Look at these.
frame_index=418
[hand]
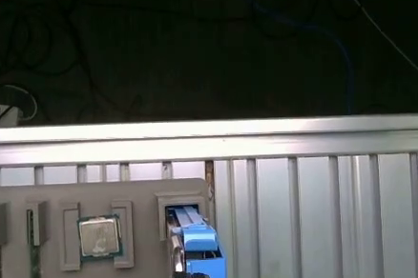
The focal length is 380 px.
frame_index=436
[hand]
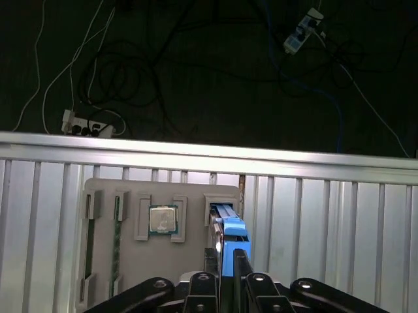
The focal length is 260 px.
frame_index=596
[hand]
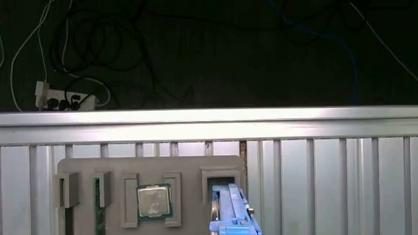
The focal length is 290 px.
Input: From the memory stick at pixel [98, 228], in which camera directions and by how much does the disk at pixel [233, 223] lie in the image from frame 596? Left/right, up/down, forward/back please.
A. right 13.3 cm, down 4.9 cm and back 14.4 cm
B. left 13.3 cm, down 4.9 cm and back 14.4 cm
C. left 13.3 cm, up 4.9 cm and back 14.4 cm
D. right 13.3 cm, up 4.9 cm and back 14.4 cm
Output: D.
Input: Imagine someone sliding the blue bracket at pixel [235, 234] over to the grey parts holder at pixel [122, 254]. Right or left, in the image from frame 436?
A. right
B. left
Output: B.
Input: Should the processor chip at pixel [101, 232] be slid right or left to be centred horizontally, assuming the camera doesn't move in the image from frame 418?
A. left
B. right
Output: B.
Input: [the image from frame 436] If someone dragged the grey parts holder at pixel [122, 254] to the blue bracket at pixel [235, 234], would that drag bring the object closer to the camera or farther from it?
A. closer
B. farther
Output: A.
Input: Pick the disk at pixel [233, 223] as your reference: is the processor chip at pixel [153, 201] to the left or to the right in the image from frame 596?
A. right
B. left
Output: B.
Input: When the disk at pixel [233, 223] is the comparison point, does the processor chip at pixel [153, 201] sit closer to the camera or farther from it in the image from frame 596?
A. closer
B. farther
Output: B.
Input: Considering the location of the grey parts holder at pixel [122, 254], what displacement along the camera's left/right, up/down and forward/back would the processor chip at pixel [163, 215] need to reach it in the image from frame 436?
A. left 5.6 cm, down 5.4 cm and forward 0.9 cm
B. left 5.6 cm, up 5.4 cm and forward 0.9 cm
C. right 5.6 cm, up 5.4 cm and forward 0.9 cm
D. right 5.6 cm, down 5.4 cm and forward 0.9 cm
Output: A.
